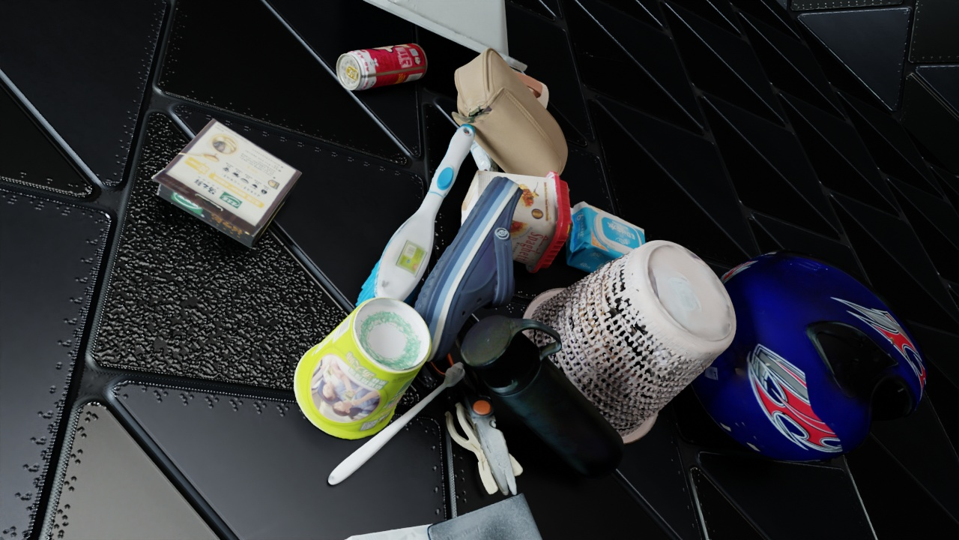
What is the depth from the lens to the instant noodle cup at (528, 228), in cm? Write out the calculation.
Edges: (461, 221), (571, 221)
Real span parallel to the image plane ≈ 14.7 cm
Span in the image = 571 − 461 = 110 px
Focal length ≈ 690 px
Depth = focal length × real span ÷ span in the image = 690 × 14.7 ÷ 110 = 92.2 cm
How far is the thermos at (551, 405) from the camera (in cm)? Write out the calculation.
Edges: (479, 320), (620, 461)
Real span parallel to the image plane ≈ 20.9 cm
Span in the image = √((620 − 479)² + (461 − 320)²) = 199 px
Depth = focal length × real span ÷ span in the image = 690 × 20.9 ÷ 199 = 72.5 cm
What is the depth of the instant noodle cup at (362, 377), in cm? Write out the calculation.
Edges: (308, 420), (423, 319)
Real span parallel to the image plane ≈ 14.9 cm
Span in the image = √((423 − 308)² + (420 − 319)²) = 153 px
Depth = focal length × real span ÷ span in the image = 690 × 14.9 ÷ 153 = 67.2 cm
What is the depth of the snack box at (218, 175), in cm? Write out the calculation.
Edges: (178, 153), (275, 213)
Real span parallel to the image plane ≈ 12.4 cm
Span in the image = √((275 − 178)² + (213 − 153)²) = 114 px
Depth = focal length × real span ÷ span in the image = 690 × 12.4 ÷ 114 = 75.1 cm
